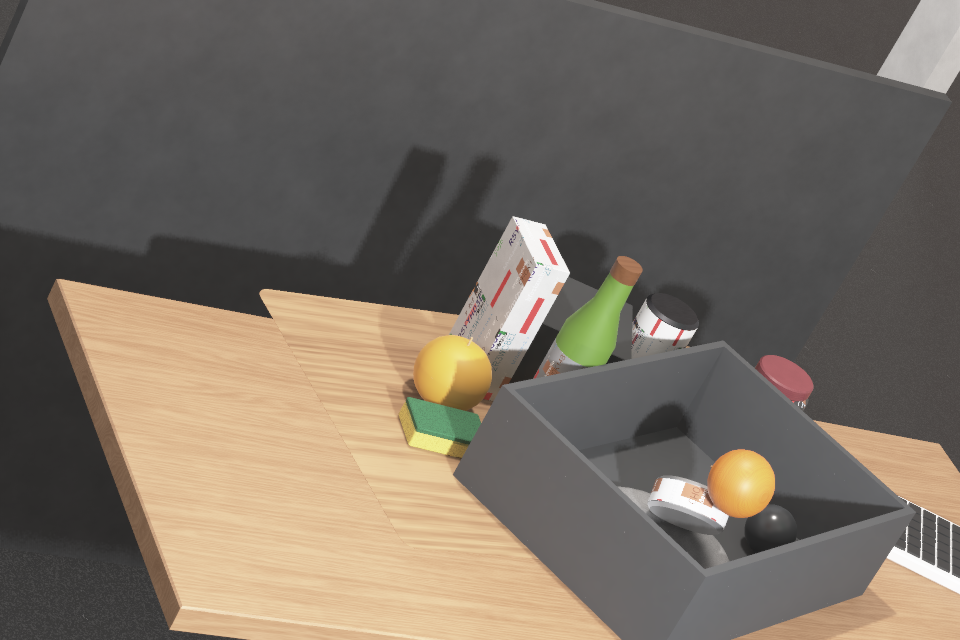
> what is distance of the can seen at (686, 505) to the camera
The can seen at (686, 505) sits about 3.12 meters away.
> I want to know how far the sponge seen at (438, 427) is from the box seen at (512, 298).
0.18 meters or so.
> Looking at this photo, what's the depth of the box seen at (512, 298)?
Its depth is about 3.20 meters.
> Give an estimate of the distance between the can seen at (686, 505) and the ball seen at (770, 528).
Straight line: 0.14 meters.
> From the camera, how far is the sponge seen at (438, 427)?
Depth: 3.12 meters.
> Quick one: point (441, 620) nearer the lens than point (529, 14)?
yes
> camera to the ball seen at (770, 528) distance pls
Roughly 3.21 meters.
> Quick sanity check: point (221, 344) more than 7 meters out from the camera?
no
